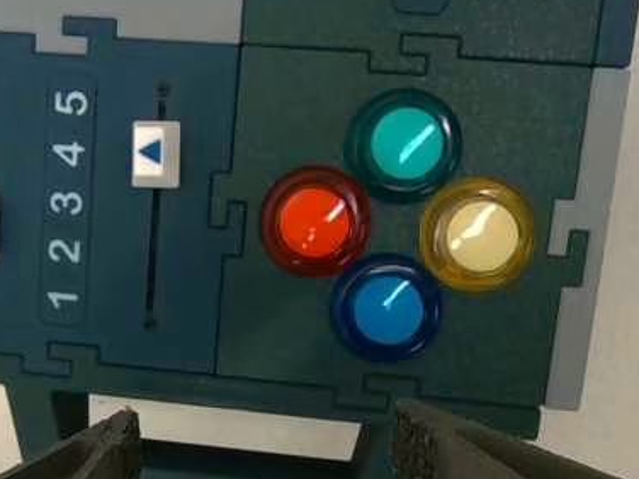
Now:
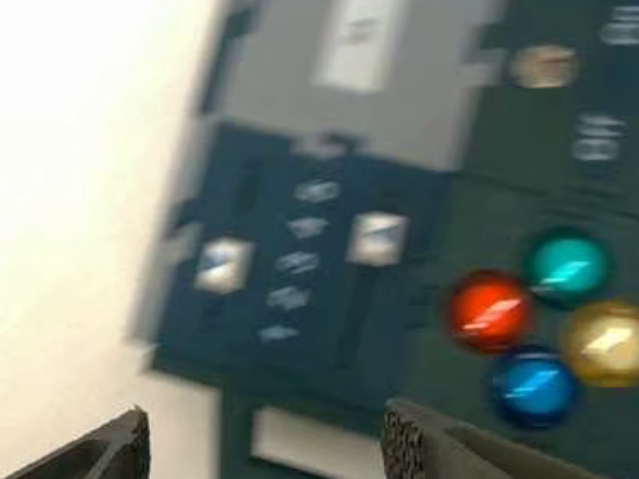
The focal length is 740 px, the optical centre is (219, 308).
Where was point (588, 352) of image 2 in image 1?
[450, 251]
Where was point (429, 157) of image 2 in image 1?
[209, 24]
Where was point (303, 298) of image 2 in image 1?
[83, 247]
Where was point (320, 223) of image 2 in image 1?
[76, 149]
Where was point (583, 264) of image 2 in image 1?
[428, 136]
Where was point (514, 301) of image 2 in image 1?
[345, 202]
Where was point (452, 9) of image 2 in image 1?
out of view
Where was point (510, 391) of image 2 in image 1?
[360, 319]
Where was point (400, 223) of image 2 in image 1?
[178, 128]
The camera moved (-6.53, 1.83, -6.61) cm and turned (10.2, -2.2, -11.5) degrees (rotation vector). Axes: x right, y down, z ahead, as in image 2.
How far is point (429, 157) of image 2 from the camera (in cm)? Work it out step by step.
Same point in image 1: (209, 24)
Lens distortion: small
With the camera's turn undone = (209, 24) rotated by (-10.2, 2.2, 11.5) degrees = (278, 172)
Shift in x = 278 - 429 = -151 px
Pixels from centre = 278 - 219 = 59 px
Depth = (focal length * move right - pixels from centre * move ahead) / shift = (740 * (-6.53) - 59 * (-6.61)) / (-151) = (-4832.2 - (-389.99)) / (-151) = -4442.21 / (-151) = 29.4 cm
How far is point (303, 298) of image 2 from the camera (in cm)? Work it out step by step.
Same point in image 1: (83, 247)
Lens distortion: small
With the camera's turn undone = (83, 247) rotated by (-10.2, 2.2, 11.5) degrees = (114, 355)
Shift in x = 114 - 303 = -189 px
Pixels from centre = 114 - 219 = -105 px
Depth = (focal length * move right - pixels from centre * move ahead) / shift = (740 * (-6.53) - (-105) * (-6.61)) / (-189) = (-4832.2 - 694.05) / (-189) = -5526.25 / (-189) = 29.2 cm
